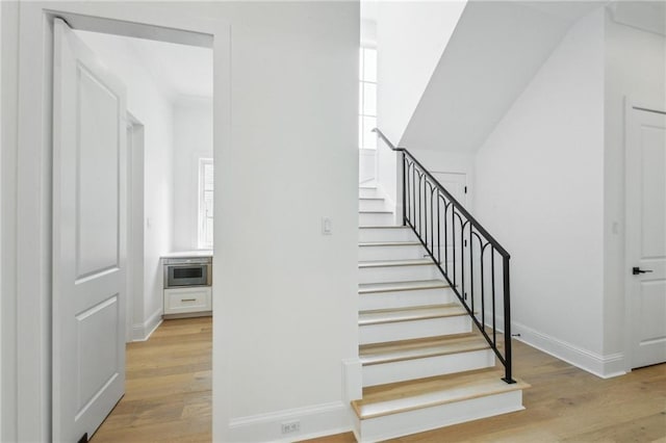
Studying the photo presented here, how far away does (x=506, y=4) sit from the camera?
2.61 meters

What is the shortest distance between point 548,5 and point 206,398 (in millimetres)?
4168

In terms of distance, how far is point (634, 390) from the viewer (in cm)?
237

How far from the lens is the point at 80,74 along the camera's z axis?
5.74 feet

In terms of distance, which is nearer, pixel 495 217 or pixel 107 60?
pixel 107 60

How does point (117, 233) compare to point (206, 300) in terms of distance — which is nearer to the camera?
point (117, 233)

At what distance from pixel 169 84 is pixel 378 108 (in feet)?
9.14

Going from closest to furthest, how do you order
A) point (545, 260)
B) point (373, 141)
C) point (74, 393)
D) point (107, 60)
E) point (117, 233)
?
point (74, 393) < point (117, 233) < point (107, 60) < point (545, 260) < point (373, 141)

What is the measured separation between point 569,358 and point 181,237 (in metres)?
4.83

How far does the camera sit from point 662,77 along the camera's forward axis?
283 centimetres

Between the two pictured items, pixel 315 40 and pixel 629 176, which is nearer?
pixel 315 40

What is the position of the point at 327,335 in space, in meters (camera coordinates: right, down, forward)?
(-0.03, 0.70, 1.90)

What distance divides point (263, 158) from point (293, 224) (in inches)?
16.4

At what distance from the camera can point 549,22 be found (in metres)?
2.77

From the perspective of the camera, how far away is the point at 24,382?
150 cm

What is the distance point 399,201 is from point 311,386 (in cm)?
248

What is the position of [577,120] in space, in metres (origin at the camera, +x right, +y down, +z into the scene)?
(2.17, -0.90, 2.76)

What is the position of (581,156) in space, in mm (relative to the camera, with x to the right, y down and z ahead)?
(2182, -572, 2730)

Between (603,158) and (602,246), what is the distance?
731 mm

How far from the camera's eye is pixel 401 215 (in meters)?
3.77

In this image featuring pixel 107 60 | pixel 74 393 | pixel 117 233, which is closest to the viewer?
pixel 74 393

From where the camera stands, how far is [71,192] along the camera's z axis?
1.66m

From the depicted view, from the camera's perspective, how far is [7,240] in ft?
4.80
